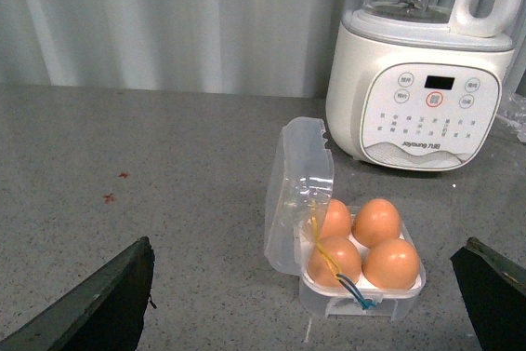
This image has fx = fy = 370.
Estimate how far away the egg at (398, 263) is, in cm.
26.6
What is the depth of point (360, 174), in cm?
48.1
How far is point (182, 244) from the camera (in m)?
0.352
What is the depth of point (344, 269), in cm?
26.9
